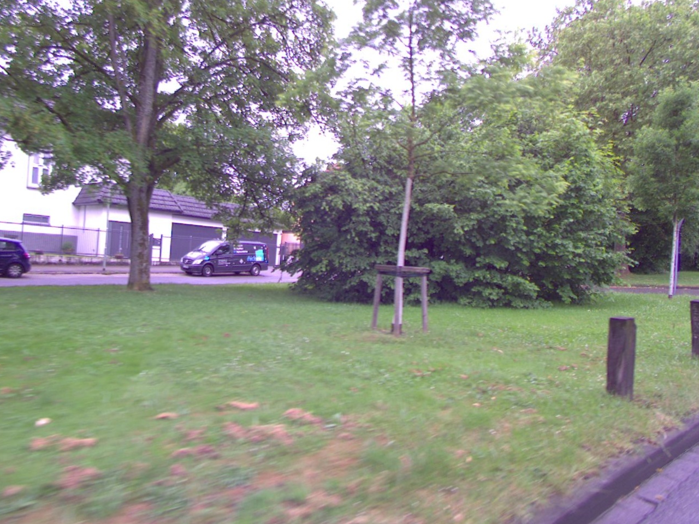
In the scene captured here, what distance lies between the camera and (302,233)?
670 inches

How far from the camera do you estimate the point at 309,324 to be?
29.2ft

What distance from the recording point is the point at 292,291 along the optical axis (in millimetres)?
18390

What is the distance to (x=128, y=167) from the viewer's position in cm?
1267

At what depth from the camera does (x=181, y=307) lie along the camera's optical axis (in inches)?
422

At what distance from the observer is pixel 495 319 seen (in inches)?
449

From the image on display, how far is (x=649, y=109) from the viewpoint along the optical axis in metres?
26.3

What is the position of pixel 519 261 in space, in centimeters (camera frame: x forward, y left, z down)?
(1517, -454, -2)

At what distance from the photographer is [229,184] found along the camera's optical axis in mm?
20547

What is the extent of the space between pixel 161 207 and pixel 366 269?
71.5 feet

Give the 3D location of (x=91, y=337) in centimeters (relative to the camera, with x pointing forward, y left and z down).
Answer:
(667, 330, 93)

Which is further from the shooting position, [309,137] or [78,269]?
[78,269]

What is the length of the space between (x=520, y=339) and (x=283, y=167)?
30.6ft

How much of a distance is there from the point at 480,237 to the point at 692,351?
735 cm

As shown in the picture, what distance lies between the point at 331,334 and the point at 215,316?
2.58 m

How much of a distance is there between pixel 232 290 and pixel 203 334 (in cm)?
1016

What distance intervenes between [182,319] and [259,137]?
6400 mm

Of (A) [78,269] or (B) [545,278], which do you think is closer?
(B) [545,278]

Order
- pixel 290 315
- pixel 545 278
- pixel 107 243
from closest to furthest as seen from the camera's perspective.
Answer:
pixel 290 315, pixel 545 278, pixel 107 243

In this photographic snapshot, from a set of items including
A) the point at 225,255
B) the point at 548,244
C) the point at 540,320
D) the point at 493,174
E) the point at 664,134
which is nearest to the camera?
the point at 493,174

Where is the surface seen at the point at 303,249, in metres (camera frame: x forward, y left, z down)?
(18.14, 1.55, -0.41)

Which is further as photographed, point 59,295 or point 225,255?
point 225,255

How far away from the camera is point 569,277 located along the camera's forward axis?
51.4 ft
